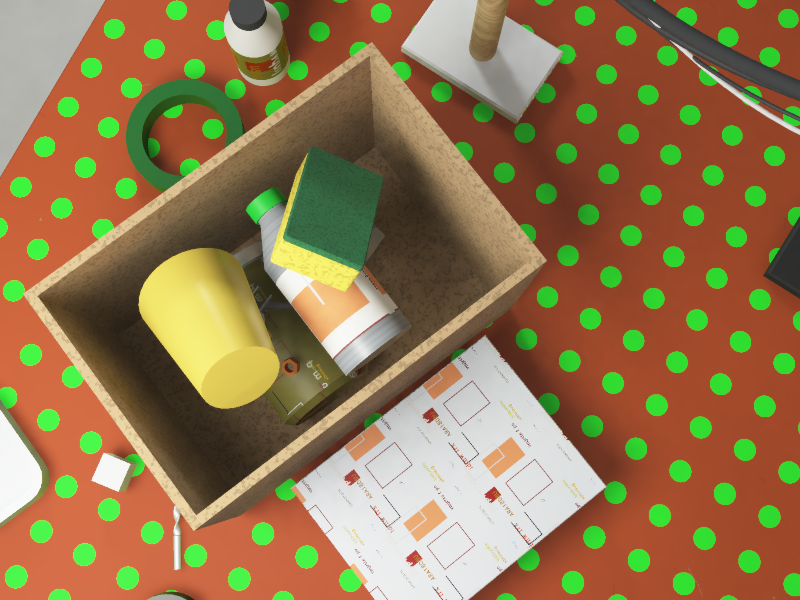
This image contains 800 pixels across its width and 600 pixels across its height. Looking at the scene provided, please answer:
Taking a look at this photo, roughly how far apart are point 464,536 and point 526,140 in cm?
36.4

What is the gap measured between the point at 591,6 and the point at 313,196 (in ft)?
1.31

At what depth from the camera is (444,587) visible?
33.19 inches

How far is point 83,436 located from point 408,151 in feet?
1.25

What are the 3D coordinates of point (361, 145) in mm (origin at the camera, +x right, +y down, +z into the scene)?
(-34, -137, 927)

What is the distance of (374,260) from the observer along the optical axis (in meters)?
0.94

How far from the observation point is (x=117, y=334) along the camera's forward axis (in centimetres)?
92.6

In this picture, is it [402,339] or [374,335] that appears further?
[402,339]

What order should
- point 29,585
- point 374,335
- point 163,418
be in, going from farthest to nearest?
point 29,585, point 163,418, point 374,335

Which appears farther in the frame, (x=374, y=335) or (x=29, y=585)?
(x=29, y=585)

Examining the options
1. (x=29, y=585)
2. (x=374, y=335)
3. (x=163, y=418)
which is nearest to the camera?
(x=374, y=335)

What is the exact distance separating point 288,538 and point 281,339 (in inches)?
7.32

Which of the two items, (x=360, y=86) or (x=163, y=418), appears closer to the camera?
(x=360, y=86)

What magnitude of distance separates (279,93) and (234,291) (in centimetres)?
29.3

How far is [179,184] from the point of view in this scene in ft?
2.40

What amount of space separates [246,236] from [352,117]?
0.16 m

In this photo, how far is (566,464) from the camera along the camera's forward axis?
0.86 meters

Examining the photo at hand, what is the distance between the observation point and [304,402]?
0.84 metres

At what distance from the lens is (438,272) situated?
942 millimetres

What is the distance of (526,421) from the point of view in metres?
0.86

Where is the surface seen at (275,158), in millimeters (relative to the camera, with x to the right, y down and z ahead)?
(-95, -108, 802)

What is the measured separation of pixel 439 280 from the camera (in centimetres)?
94.1

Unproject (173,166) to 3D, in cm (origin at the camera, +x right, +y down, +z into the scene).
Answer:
(-20.7, -12.2, 95.9)
